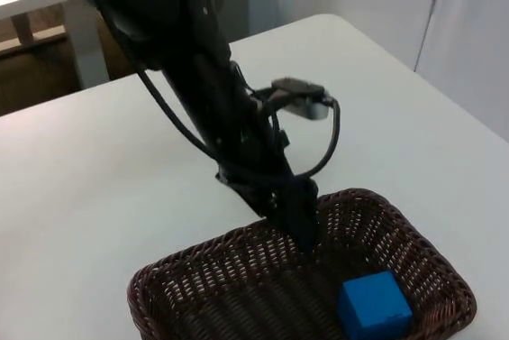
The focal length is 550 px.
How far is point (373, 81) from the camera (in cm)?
85.2
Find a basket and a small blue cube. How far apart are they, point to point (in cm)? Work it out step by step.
Basket: pixel (241, 290), depth ≈ 59.1 cm
Small blue cube: pixel (373, 310), depth ≈ 50.8 cm
Gap across the image ≈ 12.1 cm
Depth gap = 59.1 - 50.8 = 8.3 cm
Straight-line distance = √(gap across the image² + depth gap²) = √(12.1² + 8.3²) = 14.7 cm
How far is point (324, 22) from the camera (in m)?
0.965
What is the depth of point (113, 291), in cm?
59.6
